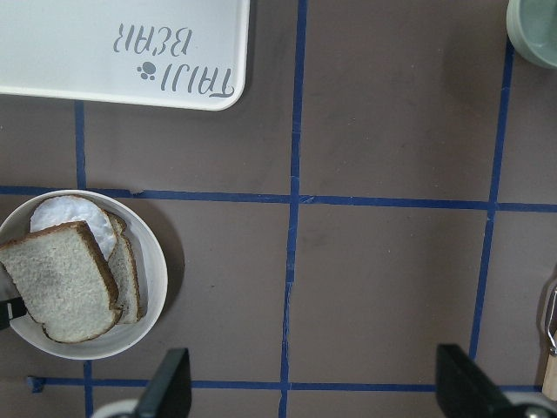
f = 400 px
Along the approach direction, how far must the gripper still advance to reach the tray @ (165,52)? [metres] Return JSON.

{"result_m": 0.303}

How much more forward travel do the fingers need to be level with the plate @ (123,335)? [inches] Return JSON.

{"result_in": 12.3}

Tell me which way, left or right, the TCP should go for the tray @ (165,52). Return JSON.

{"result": "left"}

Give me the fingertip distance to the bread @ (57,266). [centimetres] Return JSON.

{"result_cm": 37.0}

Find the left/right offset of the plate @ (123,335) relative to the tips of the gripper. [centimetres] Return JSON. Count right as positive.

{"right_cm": -20.2}

